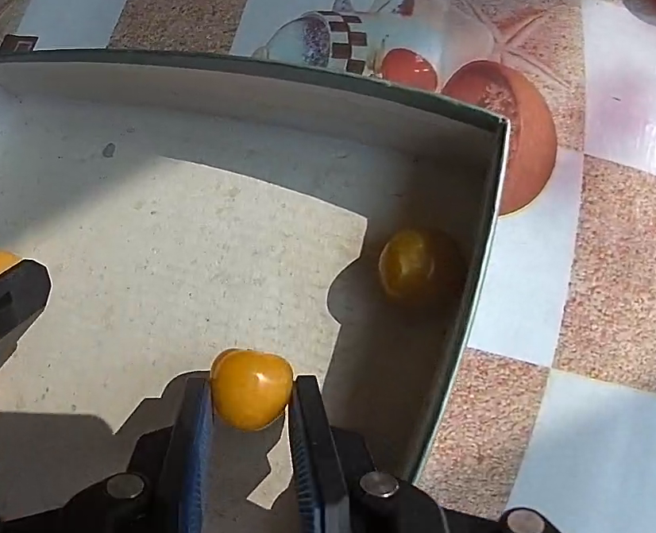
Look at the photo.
- how far is the spot at (198, 160) from the spot at (640, 466) in real life
Use centimeters. Just the number.
= 17.4
- how far is the spot at (40, 472) from the spot at (365, 225) in real life
Use centimeters. Just the number.
= 14.7
- how far is the spot at (467, 59) from the spot at (473, 164) in real life
Use centimeters. Just the number.
= 4.4
- Who's farther from the camera here, the spot at (640, 466) or the spot at (198, 160)?
= spot at (198, 160)
- what is distance of the spot at (467, 59) to the camera
Use centimeters. Just the number.
= 14.9
